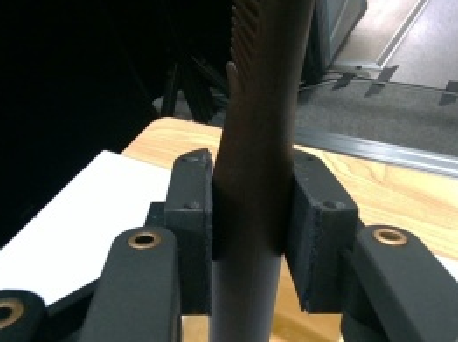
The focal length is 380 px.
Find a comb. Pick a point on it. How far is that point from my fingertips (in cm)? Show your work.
Where the fingertips would meet: pixel (248, 212), depth ≈ 11.2 cm
Comb: pixel (259, 93), depth ≈ 8.3 cm
Forward = object depth - fingertip depth = 8.3 - 11.2 = -2.9 cm
Right of the fingertips ≈ 0.0 cm
Down from the fingertips ≈ -2.8 cm
Distance = sqrt(forward^2 + right^2 + down^2) = sqrt((-2.9)^2 + 0.0^2 + (-2.8)^2) = 4.0 cm
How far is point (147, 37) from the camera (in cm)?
127.7
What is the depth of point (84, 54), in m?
1.046
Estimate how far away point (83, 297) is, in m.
0.072
